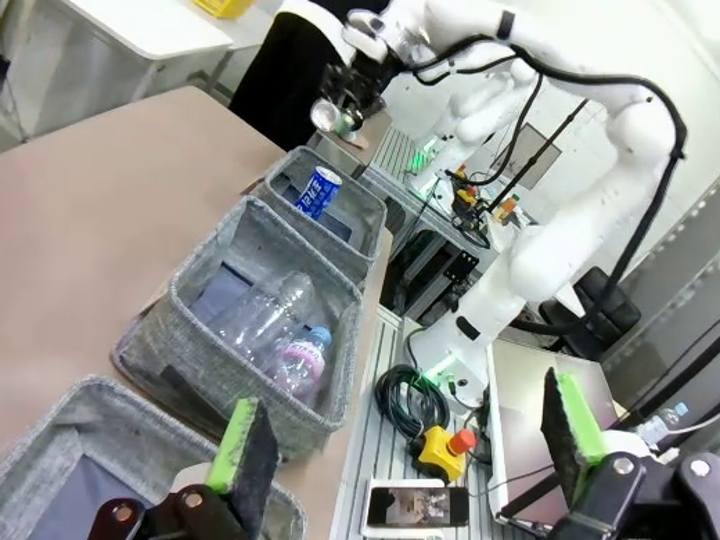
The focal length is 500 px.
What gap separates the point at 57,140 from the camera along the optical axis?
0.639 metres

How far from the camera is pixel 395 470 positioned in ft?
2.651

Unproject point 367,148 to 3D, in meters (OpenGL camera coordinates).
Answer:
(0.030, 0.499, -2.029)

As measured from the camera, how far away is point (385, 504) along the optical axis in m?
0.694

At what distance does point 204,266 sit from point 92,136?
36.2 centimetres

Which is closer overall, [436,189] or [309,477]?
[309,477]

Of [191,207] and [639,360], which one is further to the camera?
[639,360]

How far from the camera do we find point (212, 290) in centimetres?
62.6

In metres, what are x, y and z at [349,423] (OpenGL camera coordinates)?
(-0.014, -0.198, -0.630)

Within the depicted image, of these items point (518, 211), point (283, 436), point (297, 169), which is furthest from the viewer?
point (518, 211)

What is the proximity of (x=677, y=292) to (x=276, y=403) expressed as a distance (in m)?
3.254

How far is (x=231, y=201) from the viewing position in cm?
83.9

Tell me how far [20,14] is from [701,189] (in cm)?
422.6

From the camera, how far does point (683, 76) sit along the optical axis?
2.660 metres

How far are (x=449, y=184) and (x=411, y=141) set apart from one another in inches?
27.83

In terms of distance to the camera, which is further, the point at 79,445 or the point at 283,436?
the point at 283,436

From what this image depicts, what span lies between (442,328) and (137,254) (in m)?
0.641

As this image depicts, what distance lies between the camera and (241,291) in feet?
2.170

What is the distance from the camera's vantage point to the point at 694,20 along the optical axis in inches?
91.05

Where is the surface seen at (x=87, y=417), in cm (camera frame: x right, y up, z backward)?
(-23.4, -12.6, -37.6)

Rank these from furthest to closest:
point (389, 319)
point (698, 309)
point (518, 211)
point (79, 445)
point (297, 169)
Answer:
1. point (698, 309)
2. point (518, 211)
3. point (389, 319)
4. point (297, 169)
5. point (79, 445)

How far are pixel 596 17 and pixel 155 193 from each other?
3.022 m

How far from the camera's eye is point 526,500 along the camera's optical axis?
0.686 m
